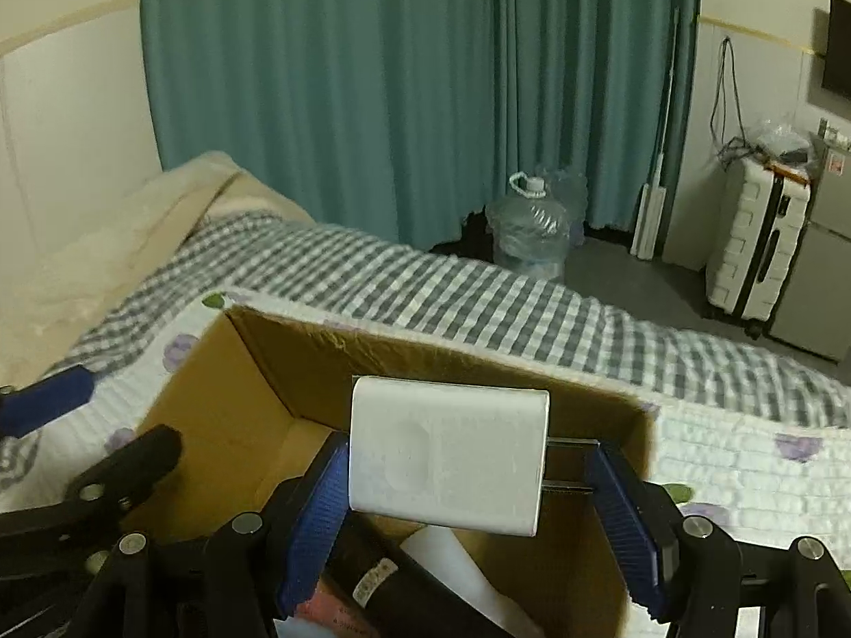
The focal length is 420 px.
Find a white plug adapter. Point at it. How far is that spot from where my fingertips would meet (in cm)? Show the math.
Where the fingertips would meet: at (476, 446), depth: about 12.9 cm
White plug adapter: at (450, 459), depth: about 10.1 cm
Ahead = object depth - fingertip depth = 10.1 - 12.9 = -2.8 cm
Right of the fingertips: about -0.7 cm
Down from the fingertips: about -0.4 cm
Straight-line distance = sqrt(ahead^2 + right^2 + down^2) = sqrt((-2.8)^2 + (-0.7)^2 + (-0.4)^2) = 2.9 cm
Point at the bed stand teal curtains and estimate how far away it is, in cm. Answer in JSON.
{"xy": [405, 42], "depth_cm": 121.7}
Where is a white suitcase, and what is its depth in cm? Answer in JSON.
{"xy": [758, 240], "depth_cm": 122.1}
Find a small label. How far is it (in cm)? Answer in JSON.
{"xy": [374, 582], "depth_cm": 17.1}
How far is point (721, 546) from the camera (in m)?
0.062
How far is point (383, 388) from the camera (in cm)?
10.7
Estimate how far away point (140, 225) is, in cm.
45.6
